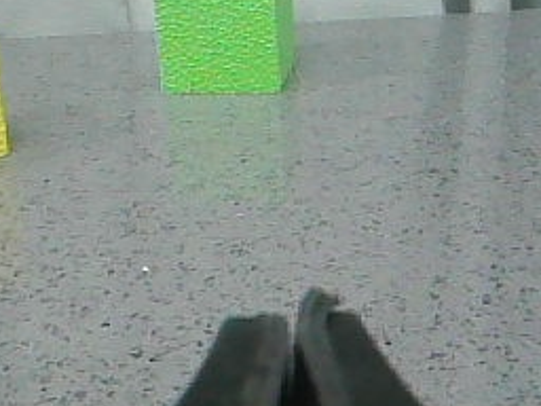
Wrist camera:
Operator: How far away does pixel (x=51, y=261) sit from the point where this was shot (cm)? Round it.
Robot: 36cm
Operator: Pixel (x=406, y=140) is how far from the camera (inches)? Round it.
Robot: 17in
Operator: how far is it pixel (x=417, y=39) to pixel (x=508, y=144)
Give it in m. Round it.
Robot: 0.17m
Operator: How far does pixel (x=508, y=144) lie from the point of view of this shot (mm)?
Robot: 431mm
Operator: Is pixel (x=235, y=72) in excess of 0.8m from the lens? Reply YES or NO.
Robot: NO
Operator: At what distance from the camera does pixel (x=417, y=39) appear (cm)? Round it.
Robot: 59cm
